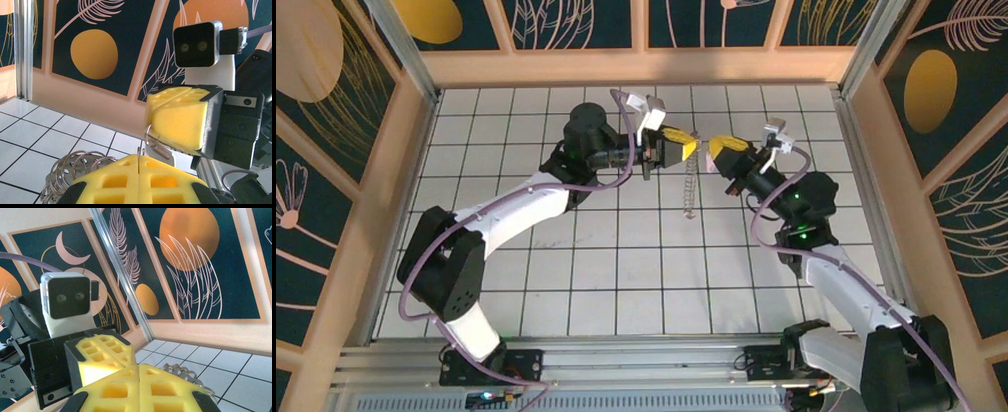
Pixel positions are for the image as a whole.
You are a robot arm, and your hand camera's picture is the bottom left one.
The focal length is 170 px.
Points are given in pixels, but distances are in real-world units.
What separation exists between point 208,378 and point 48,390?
482mm

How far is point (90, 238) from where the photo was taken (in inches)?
33.16

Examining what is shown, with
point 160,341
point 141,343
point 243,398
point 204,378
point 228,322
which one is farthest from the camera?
point 141,343

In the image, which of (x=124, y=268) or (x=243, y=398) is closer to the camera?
(x=243, y=398)

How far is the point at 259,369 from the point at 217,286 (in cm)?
26.9

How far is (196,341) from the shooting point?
0.730 metres

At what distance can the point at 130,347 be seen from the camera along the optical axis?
152 millimetres

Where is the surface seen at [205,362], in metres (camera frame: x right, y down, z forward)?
(0.244, 0.177, 0.588)

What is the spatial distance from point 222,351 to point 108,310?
1.811ft

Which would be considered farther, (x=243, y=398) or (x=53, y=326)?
(x=243, y=398)

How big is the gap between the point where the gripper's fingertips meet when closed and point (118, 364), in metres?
0.035

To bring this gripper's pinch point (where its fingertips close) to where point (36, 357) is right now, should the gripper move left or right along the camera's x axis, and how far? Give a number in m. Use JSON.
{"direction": "left", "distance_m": 0.092}

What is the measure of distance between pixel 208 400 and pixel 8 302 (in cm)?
25.6

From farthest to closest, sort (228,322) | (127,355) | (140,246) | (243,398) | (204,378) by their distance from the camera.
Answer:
(140,246), (228,322), (204,378), (243,398), (127,355)

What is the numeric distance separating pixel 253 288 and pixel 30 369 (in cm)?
55.1

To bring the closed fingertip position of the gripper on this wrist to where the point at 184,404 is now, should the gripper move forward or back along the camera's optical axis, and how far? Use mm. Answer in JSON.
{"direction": "back", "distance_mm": 36}

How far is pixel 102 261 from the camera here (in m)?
0.872

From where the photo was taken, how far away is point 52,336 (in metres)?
0.177

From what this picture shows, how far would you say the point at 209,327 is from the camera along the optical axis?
647mm

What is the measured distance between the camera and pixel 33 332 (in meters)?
0.216

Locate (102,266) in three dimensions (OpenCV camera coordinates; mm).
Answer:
(-173, -236, 873)

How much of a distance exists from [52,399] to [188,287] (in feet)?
1.907

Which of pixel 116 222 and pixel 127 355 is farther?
pixel 116 222

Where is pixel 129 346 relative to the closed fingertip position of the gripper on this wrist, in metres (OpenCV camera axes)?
(-0.008, -0.003, 0.059)

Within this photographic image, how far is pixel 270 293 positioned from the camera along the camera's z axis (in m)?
0.441

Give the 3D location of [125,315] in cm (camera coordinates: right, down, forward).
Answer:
(-5.7, 2.0, 93.3)

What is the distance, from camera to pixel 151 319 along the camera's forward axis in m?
0.934
